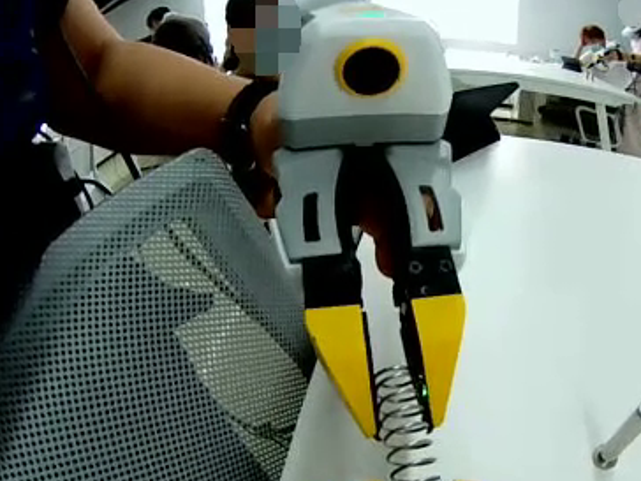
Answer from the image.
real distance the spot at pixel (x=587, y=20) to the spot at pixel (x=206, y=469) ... 4959 millimetres.
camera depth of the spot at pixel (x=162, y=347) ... 194 millimetres.
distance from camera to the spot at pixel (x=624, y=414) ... 157 millimetres.
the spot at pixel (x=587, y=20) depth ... 2974 millimetres.
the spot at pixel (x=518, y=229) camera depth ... 353 millimetres.
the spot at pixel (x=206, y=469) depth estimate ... 182 millimetres.
